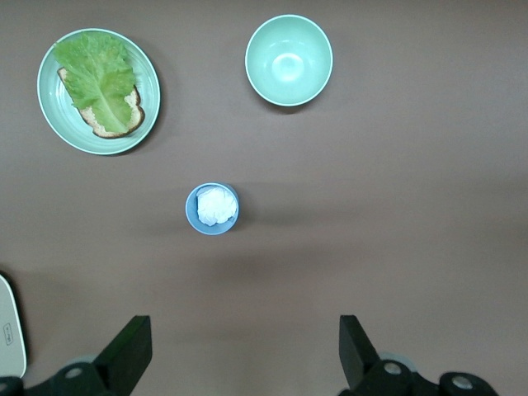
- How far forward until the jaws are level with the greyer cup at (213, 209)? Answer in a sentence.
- Looking down the gripper's axis, the fingertips are behind the greyer cup at (213, 209) by 371mm.
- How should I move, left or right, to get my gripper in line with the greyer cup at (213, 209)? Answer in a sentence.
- The greyer cup at (213, 209) is positioned to the gripper's left.
